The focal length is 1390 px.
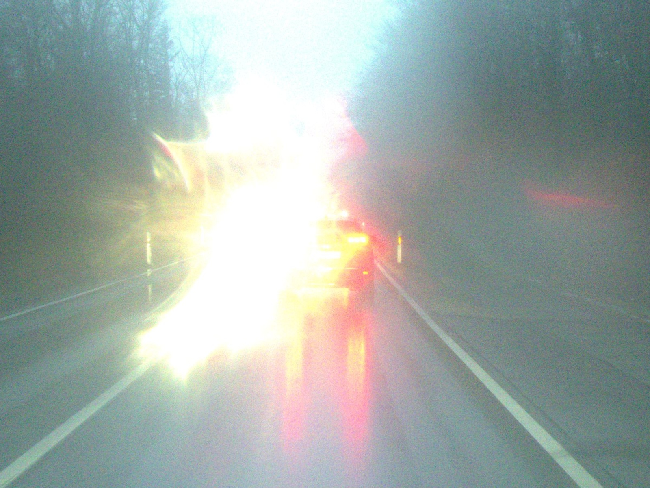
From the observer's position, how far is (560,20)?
5396 cm

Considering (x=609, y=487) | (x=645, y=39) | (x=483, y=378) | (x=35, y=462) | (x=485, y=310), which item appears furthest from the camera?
(x=645, y=39)

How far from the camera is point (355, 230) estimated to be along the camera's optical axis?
24.1 m

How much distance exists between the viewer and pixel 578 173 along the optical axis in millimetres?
54155

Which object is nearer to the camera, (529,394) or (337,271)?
(529,394)

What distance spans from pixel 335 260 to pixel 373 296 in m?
0.90

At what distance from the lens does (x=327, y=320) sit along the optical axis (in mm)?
24175

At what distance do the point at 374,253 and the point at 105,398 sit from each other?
13340 millimetres

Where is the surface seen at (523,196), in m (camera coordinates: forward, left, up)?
(62.32, -8.91, 2.12)

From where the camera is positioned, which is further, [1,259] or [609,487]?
[1,259]

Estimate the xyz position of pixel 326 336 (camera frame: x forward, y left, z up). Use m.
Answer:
(24.07, -0.02, -1.59)

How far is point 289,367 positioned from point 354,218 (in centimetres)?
277

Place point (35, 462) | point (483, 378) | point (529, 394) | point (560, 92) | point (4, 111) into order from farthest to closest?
point (560, 92), point (4, 111), point (483, 378), point (529, 394), point (35, 462)

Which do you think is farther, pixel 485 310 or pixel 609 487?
pixel 485 310

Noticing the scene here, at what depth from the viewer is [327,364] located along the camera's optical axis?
24.0 m

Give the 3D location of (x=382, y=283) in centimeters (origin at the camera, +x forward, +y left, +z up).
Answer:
(2401, -99, -67)

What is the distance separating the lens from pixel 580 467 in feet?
28.5

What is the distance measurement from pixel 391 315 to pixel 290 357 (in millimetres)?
1891

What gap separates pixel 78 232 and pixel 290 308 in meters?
38.8

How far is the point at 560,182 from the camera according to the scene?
178ft

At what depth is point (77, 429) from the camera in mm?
10025

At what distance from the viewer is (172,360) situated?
15055 mm

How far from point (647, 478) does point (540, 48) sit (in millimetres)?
47341
